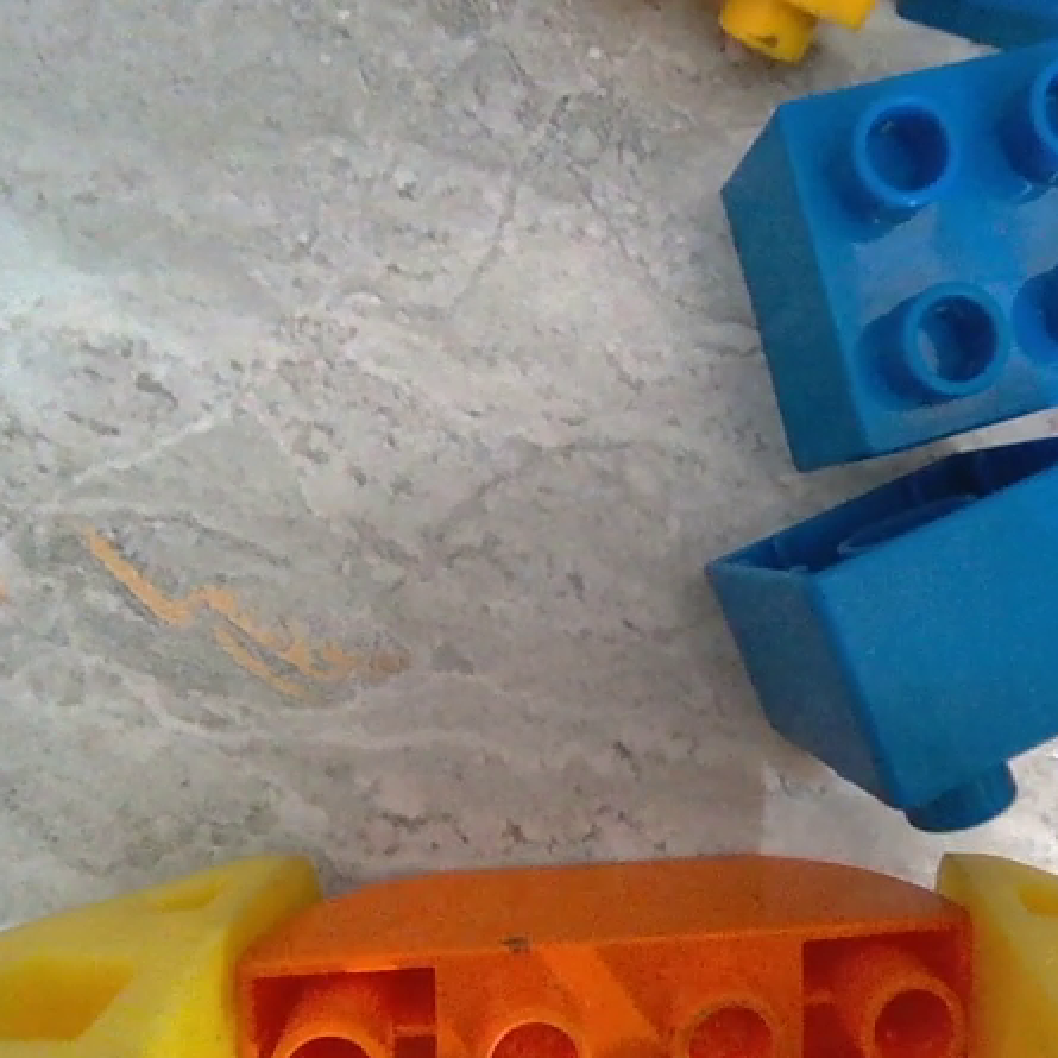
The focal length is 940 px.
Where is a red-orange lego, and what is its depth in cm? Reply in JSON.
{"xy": [702, 994], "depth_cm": 7.2}
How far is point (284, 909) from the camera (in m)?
0.087
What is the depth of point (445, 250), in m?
0.094
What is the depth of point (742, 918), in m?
0.076
